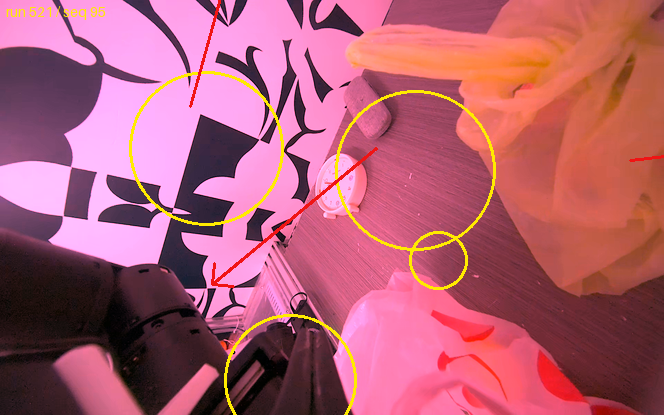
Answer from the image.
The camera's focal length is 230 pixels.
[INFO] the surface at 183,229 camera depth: 561 mm
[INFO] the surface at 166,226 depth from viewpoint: 538 mm
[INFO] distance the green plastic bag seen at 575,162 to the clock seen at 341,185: 375 mm
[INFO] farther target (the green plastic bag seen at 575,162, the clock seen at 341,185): the clock
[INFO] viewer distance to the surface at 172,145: 478 mm
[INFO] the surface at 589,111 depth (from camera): 129 mm
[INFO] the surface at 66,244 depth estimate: 453 mm
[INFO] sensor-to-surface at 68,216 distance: 436 mm
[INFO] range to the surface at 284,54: 516 mm
